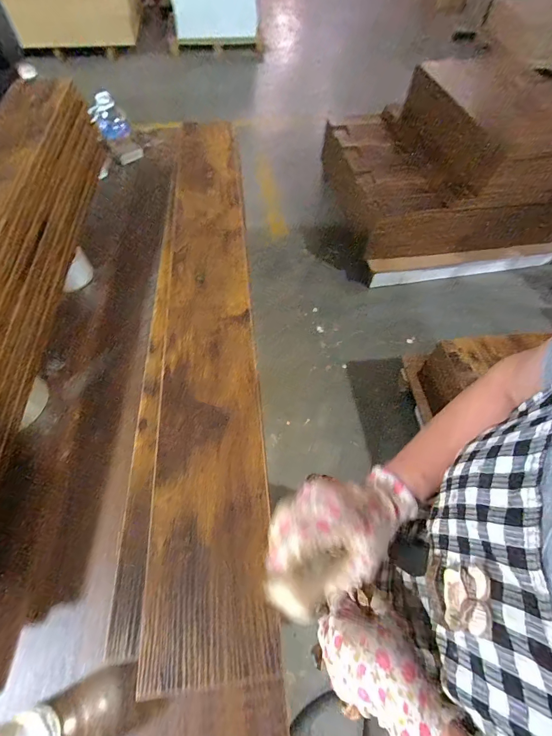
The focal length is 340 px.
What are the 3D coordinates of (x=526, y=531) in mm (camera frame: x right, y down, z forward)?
(163, 106, 220)

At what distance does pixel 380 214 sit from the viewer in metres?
1.503

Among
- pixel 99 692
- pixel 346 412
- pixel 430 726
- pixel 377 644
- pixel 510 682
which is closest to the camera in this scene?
pixel 510 682

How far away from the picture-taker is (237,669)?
28.4cm

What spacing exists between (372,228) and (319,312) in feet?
1.491

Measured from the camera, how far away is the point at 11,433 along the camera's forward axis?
46.9 cm

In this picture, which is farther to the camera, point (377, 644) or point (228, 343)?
point (228, 343)

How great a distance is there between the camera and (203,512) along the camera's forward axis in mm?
345

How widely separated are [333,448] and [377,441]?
0.176 meters

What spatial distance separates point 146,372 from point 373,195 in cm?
138.0

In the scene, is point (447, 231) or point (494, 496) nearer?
point (494, 496)

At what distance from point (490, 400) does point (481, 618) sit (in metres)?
0.229

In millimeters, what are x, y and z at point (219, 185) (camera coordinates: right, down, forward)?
(-106, -342, 636)

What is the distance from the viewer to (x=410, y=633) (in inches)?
14.82

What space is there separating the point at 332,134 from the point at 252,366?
5.981 feet

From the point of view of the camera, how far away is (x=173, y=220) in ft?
1.994

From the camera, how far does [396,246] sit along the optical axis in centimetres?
159.8

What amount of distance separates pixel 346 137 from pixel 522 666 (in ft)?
7.054

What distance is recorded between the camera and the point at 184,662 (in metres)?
0.286

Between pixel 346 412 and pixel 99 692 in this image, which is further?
pixel 346 412

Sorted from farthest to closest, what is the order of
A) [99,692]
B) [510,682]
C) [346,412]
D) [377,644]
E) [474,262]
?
[474,262] > [346,412] > [99,692] > [377,644] > [510,682]

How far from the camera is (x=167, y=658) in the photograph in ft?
0.941

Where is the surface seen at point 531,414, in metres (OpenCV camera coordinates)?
(0.204, 0.037, 0.271)
